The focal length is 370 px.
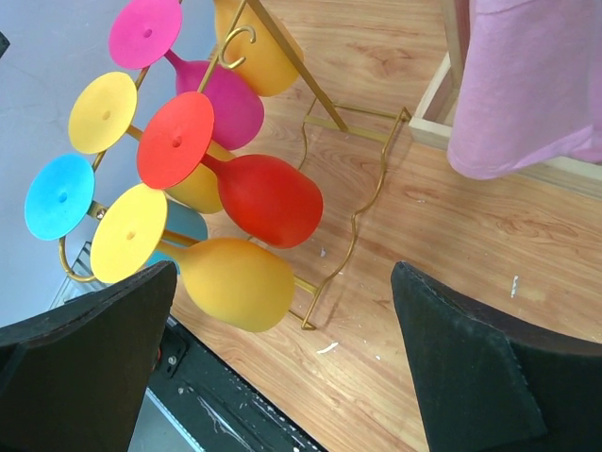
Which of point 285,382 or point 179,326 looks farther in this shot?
point 179,326

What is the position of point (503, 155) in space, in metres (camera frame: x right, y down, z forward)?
(0.164, -0.057, 0.296)

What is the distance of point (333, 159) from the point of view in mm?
594

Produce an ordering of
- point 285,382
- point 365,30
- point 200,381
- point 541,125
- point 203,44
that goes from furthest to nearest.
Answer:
point 203,44, point 365,30, point 200,381, point 285,382, point 541,125

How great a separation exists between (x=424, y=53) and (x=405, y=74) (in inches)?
1.67

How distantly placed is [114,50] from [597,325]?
21.45 inches

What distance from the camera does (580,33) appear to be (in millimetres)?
189

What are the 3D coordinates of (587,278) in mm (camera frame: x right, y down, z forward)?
(314, 58, 401)

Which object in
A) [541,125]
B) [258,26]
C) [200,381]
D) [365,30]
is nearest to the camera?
[541,125]

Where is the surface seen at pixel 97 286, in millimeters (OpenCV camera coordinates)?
(-431, 128, 769)

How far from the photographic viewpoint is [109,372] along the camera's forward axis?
0.099 metres

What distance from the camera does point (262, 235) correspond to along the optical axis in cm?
33.3

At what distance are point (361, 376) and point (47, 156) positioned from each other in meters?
0.701

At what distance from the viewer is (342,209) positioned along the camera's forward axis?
1.845 feet

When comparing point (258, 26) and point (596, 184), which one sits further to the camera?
point (596, 184)

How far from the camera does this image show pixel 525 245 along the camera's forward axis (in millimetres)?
437

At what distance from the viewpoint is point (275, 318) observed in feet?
1.151

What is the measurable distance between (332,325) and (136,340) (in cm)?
42.8

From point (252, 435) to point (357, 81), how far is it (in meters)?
0.576

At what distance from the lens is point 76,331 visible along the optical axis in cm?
8.3

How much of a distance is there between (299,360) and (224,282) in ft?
0.905

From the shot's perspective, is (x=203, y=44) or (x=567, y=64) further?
(x=203, y=44)

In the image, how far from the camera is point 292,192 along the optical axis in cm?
32.2
